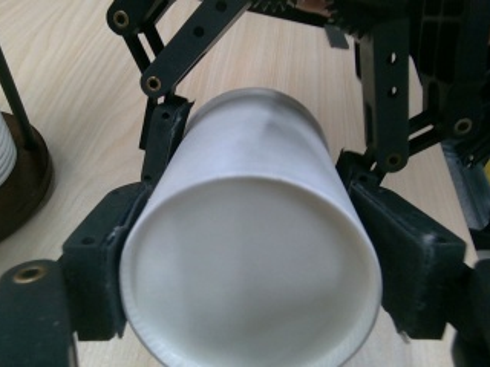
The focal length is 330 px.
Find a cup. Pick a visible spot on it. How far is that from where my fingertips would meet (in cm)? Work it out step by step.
Where the fingertips would meet: at (244, 205), depth ≈ 11.4 cm
Cup: at (250, 271), depth ≈ 6.9 cm
Ahead = object depth - fingertip depth = 6.9 - 11.4 = -4.5 cm
Right of the fingertips ≈ -0.2 cm
Down from the fingertips ≈ 1.1 cm
Straight-line distance = √(ahead² + right² + down²) = √((-4.5)² + (-0.2)² + 1.1²) = 4.6 cm
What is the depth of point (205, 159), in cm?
7.1
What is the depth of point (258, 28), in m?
0.361
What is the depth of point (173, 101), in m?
0.102
